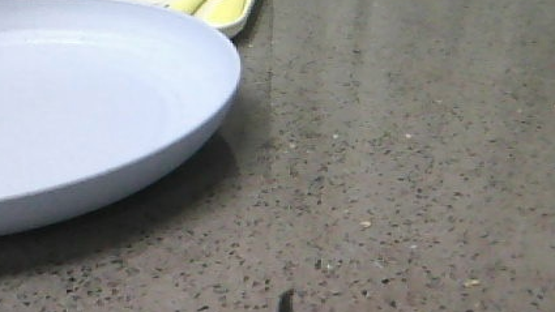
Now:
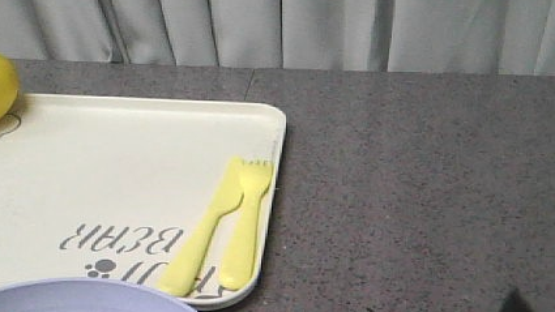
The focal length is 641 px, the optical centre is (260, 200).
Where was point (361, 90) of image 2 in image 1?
out of view
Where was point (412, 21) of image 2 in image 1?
out of view
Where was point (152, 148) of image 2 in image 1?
out of view
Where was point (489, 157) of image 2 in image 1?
out of view
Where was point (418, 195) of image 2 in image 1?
out of view
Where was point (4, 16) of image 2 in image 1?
out of view
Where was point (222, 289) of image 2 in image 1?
hidden
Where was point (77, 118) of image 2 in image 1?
out of view
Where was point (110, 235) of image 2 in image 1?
hidden
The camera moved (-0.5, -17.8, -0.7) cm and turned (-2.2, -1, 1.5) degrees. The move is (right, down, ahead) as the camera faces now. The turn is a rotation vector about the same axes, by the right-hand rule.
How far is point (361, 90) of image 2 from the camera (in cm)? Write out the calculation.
Same point in image 1: out of view, so can't triangulate
Depth by eye ≈ 65.2 cm
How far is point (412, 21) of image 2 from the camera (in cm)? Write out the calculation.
Same point in image 1: out of view, so can't triangulate
Depth by eye ≈ 65.0 cm
